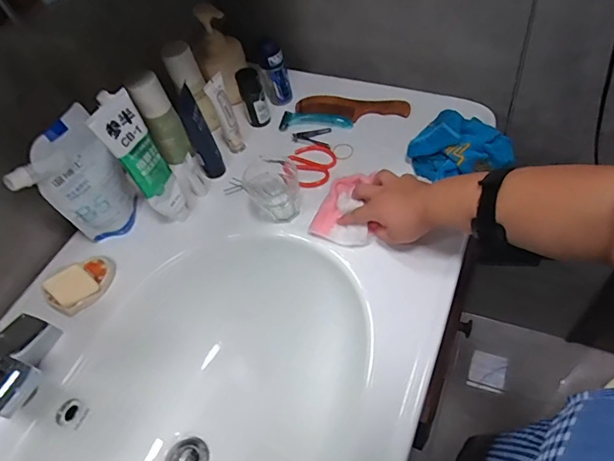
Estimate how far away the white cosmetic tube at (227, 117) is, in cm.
65.3
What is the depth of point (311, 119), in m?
0.711
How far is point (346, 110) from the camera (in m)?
0.726
